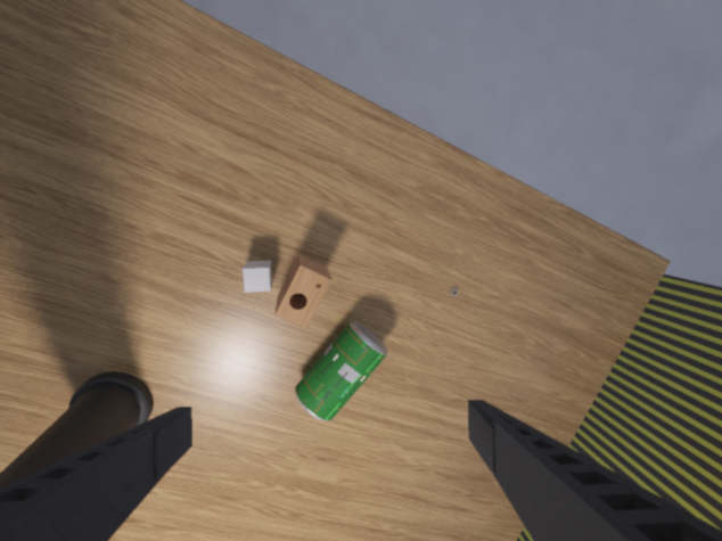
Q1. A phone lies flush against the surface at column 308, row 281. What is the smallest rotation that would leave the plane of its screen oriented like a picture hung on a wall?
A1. 90 deg.

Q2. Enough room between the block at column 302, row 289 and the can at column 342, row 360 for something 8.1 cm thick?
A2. No.

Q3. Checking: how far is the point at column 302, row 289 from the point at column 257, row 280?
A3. 5.9 cm.

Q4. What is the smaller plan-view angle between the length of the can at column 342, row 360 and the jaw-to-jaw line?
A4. 48 deg.

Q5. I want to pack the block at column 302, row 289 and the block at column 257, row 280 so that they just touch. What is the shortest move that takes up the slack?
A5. 1.4 cm.

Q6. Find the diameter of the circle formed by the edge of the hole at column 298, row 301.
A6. 2.0 cm.

